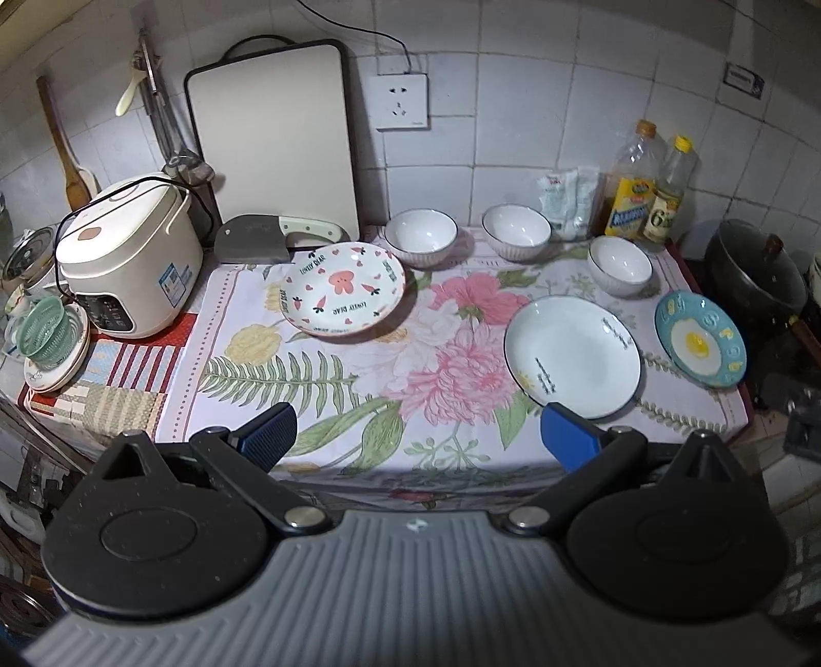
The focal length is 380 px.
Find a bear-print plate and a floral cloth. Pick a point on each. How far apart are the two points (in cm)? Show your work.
Bear-print plate: at (343, 288), depth ≈ 60.5 cm
Floral cloth: at (414, 413), depth ≈ 47.2 cm
Offset in the image plane ≈ 20.2 cm
Depth offset = 60.5 − 47.2 = 13.3 cm
Distance = √(offset in the image plane² + depth offset²) = √(20.2² + 13.3²) = 24.2 cm
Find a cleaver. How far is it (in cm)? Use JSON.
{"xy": [246, 239], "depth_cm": 63.0}
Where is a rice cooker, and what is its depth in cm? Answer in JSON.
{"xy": [129, 258], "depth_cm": 44.1}
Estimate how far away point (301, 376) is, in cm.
51.0
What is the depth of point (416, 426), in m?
0.46
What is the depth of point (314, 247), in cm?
67.6
